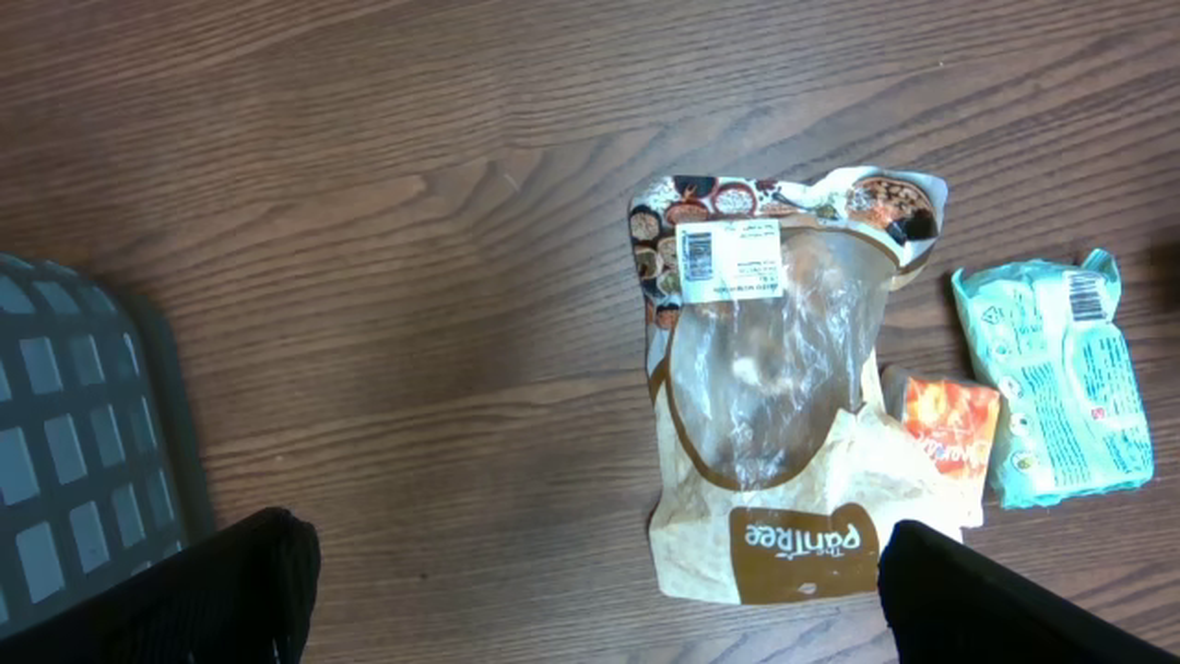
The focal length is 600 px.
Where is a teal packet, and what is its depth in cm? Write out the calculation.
Position in the image: (1072, 450)
Edges: (1032, 260), (1075, 494)
Apparent size = sqrt((1075 - 1032)**2 + (494 - 260)**2) = 238 px
Actual size ~ 11.7 cm
Distance from the camera = focal length * actual size / apparent size = 600 * 11.7 / 238 = 29.5 cm
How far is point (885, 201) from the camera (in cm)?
27.4
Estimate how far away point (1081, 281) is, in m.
0.293
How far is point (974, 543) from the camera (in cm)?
32.6
